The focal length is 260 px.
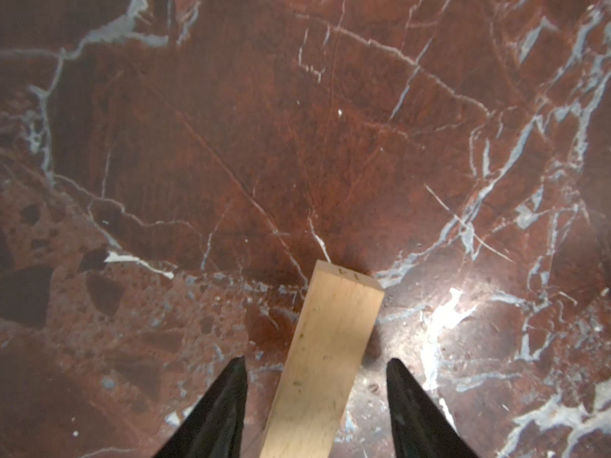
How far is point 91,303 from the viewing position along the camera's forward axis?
10.9 centimetres

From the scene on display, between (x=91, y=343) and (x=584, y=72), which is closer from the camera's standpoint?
(x=584, y=72)

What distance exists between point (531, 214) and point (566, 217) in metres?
0.01

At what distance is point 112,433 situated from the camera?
0.12 meters

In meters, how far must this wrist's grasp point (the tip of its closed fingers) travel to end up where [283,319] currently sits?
0.02

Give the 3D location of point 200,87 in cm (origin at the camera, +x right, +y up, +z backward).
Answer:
(-3.8, 4.8, -9.7)

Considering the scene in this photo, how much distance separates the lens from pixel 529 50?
88 millimetres

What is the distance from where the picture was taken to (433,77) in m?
0.09

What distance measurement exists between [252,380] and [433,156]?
11.1 cm

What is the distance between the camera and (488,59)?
90 mm

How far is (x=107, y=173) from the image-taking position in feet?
0.34

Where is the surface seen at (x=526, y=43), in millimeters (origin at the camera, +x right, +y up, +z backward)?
(80, 63, -88)

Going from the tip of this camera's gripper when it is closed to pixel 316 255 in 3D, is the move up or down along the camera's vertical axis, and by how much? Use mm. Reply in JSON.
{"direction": "up", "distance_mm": 41}

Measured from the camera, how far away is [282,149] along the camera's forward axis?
0.10 metres

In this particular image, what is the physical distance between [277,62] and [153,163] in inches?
2.29

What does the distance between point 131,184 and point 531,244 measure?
0.16 meters

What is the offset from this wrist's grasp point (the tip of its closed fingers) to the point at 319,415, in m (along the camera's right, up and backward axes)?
(0.001, -0.014, -0.001)

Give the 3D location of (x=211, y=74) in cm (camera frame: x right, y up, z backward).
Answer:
(-3.4, 5.3, -9.6)

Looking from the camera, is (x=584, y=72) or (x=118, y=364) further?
(x=118, y=364)

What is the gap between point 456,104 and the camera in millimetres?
92

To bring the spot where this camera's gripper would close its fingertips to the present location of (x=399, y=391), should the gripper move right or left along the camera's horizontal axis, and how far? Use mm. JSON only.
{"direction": "right", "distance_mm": 25}

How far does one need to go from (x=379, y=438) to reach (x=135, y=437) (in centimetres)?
10.5

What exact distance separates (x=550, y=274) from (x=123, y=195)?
17.0 centimetres

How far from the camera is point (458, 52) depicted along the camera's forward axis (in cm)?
9.0
